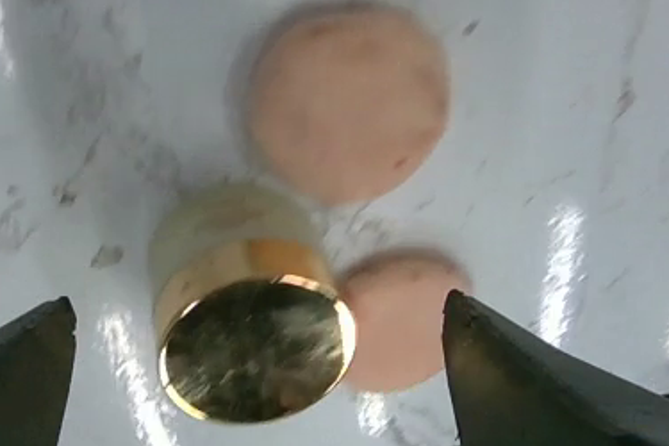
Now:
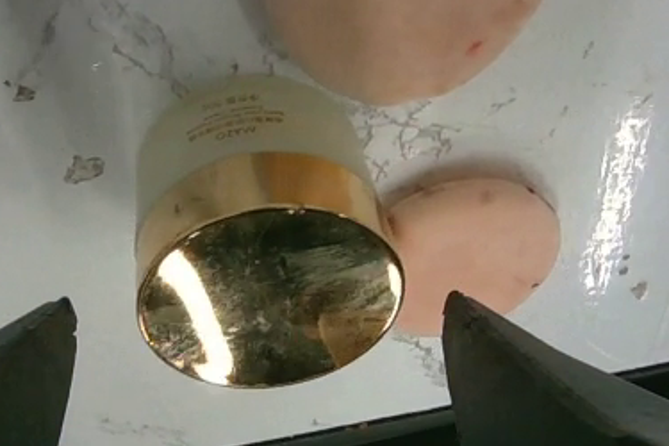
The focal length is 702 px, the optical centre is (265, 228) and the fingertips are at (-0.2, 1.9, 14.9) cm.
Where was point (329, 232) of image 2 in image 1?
[301, 294]
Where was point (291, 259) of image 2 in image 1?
[274, 316]
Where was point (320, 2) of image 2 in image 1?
[289, 135]
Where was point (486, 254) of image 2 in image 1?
[418, 318]
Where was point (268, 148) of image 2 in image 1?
[254, 235]
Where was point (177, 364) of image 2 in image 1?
[188, 400]
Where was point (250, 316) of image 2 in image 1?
[243, 362]
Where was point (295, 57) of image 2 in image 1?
[270, 173]
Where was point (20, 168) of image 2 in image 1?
[57, 256]
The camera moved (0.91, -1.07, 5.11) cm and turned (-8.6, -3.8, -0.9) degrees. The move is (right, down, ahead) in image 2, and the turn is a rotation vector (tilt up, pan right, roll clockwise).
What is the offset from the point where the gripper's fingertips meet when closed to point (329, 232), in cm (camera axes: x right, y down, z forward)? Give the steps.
Match in image 1: (301, 294)
Lens distortion: small
Corrected for the turn = (301, 294) rotated by (8.6, 3.8, 0.9) degrees = (348, 189)
Disparity in y = 189 - 232 = -43 px
Pixels from centre = 189 - 228 = -39 px
Depth = (focal length * move down - pixels from centre * move ahead) / disparity = (702 * (-1.07) - (-39) * 5.11) / (-43) = (-751.14 - (-199.29)) / (-43) = -551.85 / (-43) = 12.8 cm
Right of the camera = (x - centre x) * depth / focal length = (329 - 265) * 12.8 / 702 = 1.2 cm
Down from the camera = (y - centre y) * depth / focal length = (232 - 228) * 12.8 / 702 = 0.1 cm
From the fingertips = (right, down, depth) - fingertips = (1.2, 0.1, 12.8) - (-0.2, 1.9, 14.9) = (1.4, -1.8, -2.1) cm
Would the fingertips close on that exact spot? no
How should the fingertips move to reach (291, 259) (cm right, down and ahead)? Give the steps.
Match in image 1: (274, 316)
Lens distortion: small
Corrected for the turn = (274, 316) rotated by (8.6, 3.8, 0.9) degrees = (320, 211)
Disparity in y = 211 - 259 = -48 px
Pixels from centre = 211 - 228 = -17 px
Depth = (focal length * move down - pixels from centre * move ahead) / disparity = (702 * (-1.07) - (-17) * 5.11) / (-48) = (-751.14 - (-86.87)) / (-48) = -664.27 / (-48) = 13.8 cm
Right of the camera = (x - centre x) * depth / focal length = (291 - 265) * 13.8 / 702 = 0.5 cm
Down from the camera = (y - centre y) * depth / focal length = (259 - 228) * 13.8 / 702 = 0.6 cm
From the fingertips = (right, down, depth) - fingertips = (0.5, 0.6, 13.8) - (-0.2, 1.9, 14.9) = (0.7, -1.3, -1.1) cm
Would the fingertips close on that exact spot? maybe
